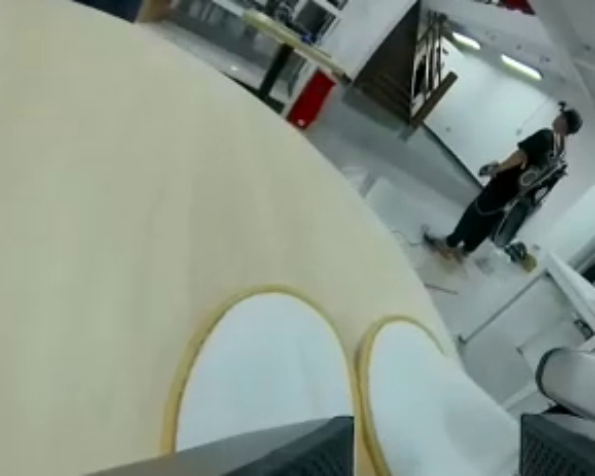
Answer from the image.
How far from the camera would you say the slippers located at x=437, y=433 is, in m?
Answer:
around 0.205 m
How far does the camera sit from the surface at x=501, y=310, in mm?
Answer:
around 1524 mm
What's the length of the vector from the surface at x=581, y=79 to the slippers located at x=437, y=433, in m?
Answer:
around 5.124 m
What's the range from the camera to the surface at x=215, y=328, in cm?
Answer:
around 21.4 cm
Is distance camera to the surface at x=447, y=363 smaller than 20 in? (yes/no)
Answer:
yes
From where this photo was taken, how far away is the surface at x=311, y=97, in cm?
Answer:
around 279.5 cm
